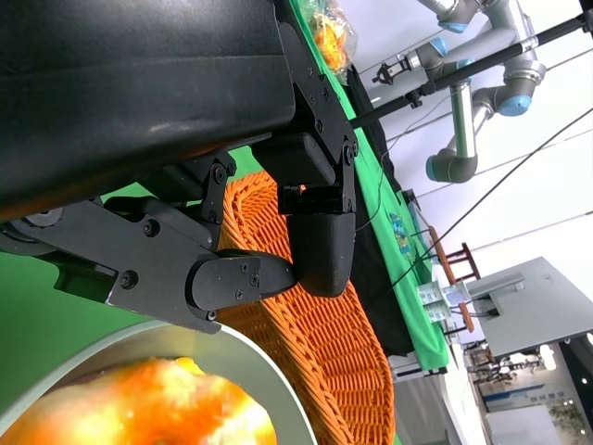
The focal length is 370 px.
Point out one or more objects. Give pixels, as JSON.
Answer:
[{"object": "basket", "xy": [315, 343]}]

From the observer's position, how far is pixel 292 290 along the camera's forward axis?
41.7 centimetres

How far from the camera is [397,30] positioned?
1561mm

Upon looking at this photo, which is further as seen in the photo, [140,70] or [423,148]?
[423,148]

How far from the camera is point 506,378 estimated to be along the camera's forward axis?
466.8cm

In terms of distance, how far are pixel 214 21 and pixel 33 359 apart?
20.2 centimetres

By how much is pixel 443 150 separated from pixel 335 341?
1.223 m

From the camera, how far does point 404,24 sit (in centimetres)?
154.8

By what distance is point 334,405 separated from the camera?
0.863ft

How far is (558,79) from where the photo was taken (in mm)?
1594

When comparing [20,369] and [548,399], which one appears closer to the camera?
[20,369]

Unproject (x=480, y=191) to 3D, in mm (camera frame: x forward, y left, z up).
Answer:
(1845, -906, 163)

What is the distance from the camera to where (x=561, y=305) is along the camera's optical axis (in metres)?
1.182

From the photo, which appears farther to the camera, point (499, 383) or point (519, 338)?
point (499, 383)

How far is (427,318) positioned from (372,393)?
0.581m

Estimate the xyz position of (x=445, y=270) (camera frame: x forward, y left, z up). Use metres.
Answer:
(1.007, -0.395, -0.130)

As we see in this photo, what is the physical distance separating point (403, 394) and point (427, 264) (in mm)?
2378

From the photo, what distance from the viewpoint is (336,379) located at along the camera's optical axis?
0.426 metres
